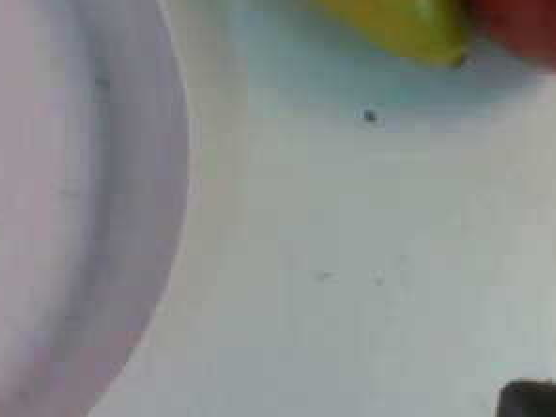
Checking: how far is pixel 200,50 from my camera right now, in centimeters? Return JSON. Answer: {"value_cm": 31.2}
Which is further off, pixel 46,349 or pixel 537,181? Return JSON. Answer: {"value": "pixel 537,181"}
Depth reading at pixel 56,16, in centimeters? Return JSON. Answer: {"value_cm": 29.3}
Find the distance between pixel 200,345 and the camera. I need it in centimeters. Return JSON. Answer: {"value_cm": 29.5}
what depth is pixel 99,330 at
I need it in centimeters. Return JSON. Answer: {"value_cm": 27.6}
What depth does the camera see pixel 105,18 at, in centimeters? Return JSON. Answer: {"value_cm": 29.5}
